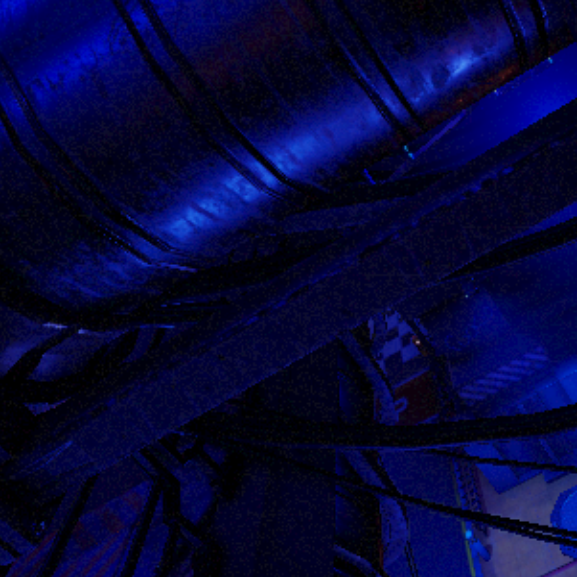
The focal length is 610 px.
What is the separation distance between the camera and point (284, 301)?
1.85 metres

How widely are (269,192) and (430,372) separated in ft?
77.3

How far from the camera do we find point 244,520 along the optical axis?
368 centimetres

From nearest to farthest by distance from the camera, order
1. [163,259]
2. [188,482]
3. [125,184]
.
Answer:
1. [125,184]
2. [163,259]
3. [188,482]

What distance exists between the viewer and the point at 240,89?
1799 mm

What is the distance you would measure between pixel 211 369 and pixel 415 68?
1112 millimetres

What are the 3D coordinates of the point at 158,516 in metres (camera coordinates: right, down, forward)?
(-0.79, 1.41, 4.49)

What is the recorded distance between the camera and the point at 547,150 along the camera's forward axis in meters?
1.54

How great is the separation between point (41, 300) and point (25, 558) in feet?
11.8

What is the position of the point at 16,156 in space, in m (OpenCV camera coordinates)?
(-0.81, -0.42, 1.98)

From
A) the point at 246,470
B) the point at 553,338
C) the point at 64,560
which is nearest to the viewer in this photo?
the point at 246,470

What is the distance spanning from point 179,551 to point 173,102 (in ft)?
9.98

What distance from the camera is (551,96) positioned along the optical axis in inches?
514

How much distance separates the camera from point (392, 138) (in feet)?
6.85

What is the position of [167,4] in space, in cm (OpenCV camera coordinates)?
(-35, -83, 173)

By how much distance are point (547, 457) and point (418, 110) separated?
59.3ft

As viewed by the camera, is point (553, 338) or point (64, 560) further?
point (553, 338)

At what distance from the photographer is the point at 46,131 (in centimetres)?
192

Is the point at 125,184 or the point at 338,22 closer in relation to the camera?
the point at 338,22

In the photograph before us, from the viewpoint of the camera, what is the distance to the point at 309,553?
12.5ft

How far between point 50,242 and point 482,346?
1620 centimetres

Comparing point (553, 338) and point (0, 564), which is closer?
point (0, 564)

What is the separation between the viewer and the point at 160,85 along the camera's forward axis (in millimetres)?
1816
